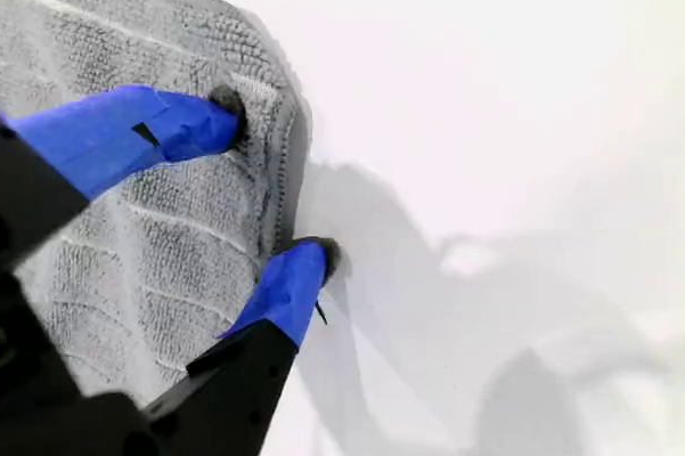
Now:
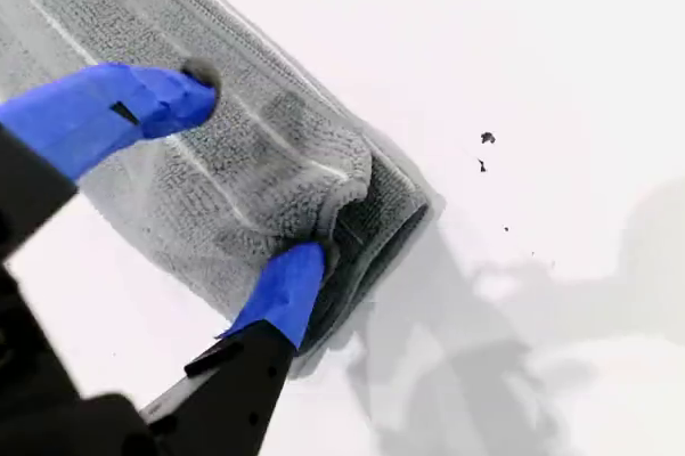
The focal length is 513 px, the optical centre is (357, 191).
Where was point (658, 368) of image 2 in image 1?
out of view
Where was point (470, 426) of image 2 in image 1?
out of view
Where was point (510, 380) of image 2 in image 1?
out of view
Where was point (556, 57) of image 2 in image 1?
out of view
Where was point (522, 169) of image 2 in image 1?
out of view
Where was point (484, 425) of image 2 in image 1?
out of view
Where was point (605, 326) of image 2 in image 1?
out of view
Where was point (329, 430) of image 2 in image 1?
out of view
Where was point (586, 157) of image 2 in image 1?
out of view
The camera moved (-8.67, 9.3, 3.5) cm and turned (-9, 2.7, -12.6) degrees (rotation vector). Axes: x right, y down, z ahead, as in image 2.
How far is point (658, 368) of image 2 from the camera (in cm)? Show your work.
In image 1: out of view, so can't triangulate
Depth ≈ 14.4 cm
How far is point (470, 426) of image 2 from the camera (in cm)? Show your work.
In image 1: out of view, so can't triangulate
Depth ≈ 17.0 cm
